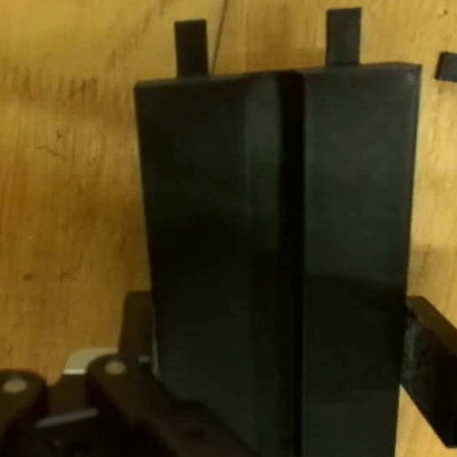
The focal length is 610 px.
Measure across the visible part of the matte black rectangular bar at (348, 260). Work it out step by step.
Real size ≈ 2.6 cm
Edges: (303, 260), (407, 262)
Size in the image = √((407 − 303)² + (262 − 260)²) = 104 px
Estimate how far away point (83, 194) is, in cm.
18.3
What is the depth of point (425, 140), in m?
0.18
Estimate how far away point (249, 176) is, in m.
0.15
